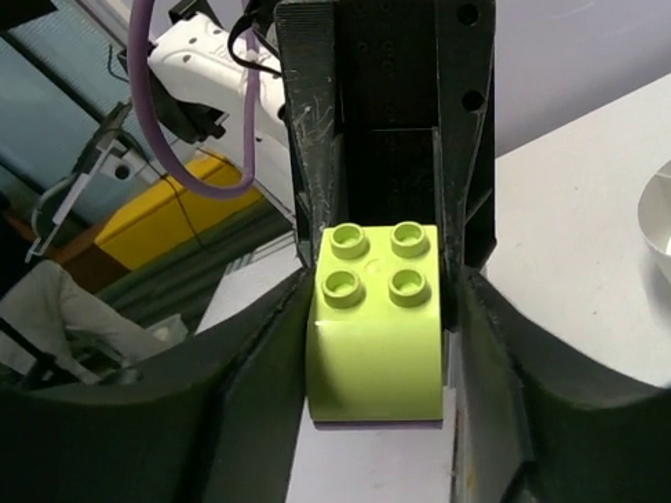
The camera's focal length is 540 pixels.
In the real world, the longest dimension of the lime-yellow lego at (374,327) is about 5.1 cm.
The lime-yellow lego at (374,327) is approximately 3.1 cm in width.
